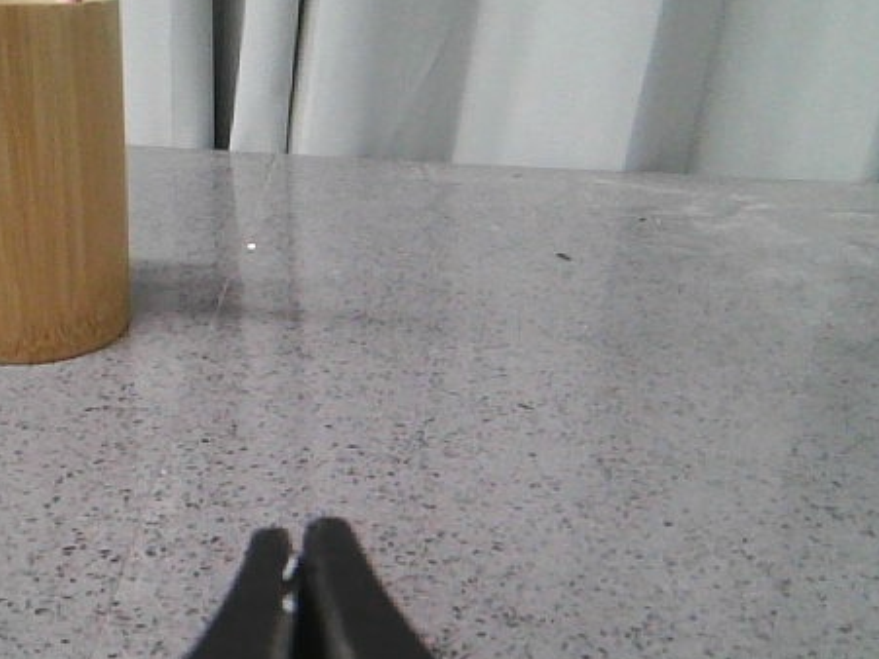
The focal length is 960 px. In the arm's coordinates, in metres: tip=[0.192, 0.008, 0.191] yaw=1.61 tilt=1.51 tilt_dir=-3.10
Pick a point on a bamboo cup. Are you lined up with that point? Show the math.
Bamboo cup: pixel (2, 73)
Going straight down, the gripper lands: below the image
Error right in the image ≈ -0.099 m
Error up in the image ≈ 0.227 m
Image right, in the arm's axes = (cos(yaw), sin(yaw)) = (cos(1.61), sin(1.61)) = (-0.039, 0.999)
Image up, in the arm's axes = (-sin(yaw), cos(yaw)) = (-0.999, -0.039)
Move = error right × image right + error up × image up = -0.099 × (-0.039, 0.999) + 0.227 × (-0.999, -0.039) = (-0.223, -0.108) m
Goal = tip + move = (0.192, 0.008) + (-0.223, -0.108) = (-0.031, -0.100) m
Length of the move = √((-0.223)² + (-0.108)²) = 0.248 m
Lined up (within 0.02 m)? 0.248 ≥ 0.02, so no
